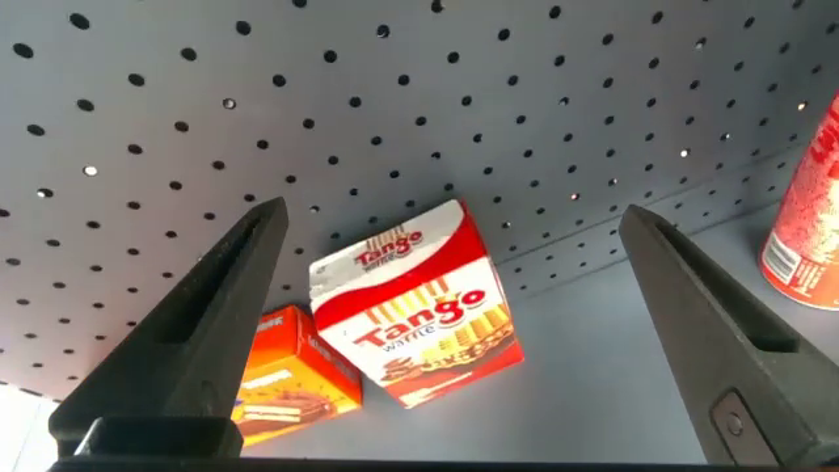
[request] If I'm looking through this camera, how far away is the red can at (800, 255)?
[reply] 257 mm
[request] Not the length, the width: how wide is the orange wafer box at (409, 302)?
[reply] 97 mm
